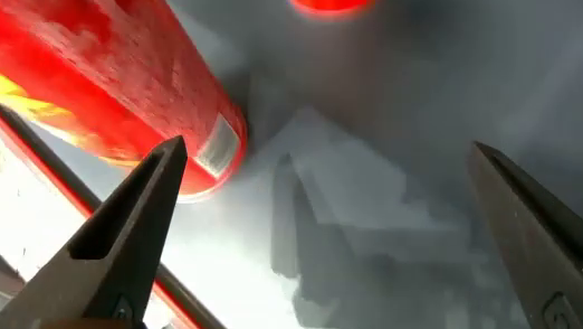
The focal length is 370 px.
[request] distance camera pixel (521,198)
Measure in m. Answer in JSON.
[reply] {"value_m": 0.090}
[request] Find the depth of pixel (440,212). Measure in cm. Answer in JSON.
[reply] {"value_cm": 20.2}
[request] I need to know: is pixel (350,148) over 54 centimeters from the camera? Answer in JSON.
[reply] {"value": false}
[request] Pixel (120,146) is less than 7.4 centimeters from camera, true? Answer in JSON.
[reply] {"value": false}
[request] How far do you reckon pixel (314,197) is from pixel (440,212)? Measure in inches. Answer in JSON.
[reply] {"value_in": 2.8}
